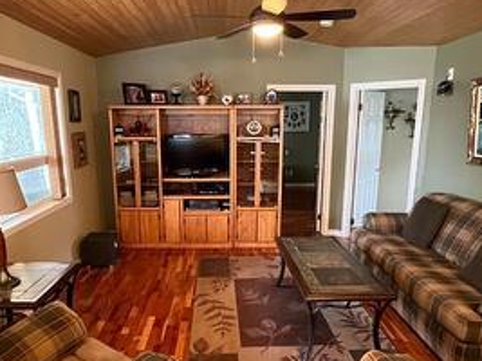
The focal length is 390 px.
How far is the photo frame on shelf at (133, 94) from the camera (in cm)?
457.0
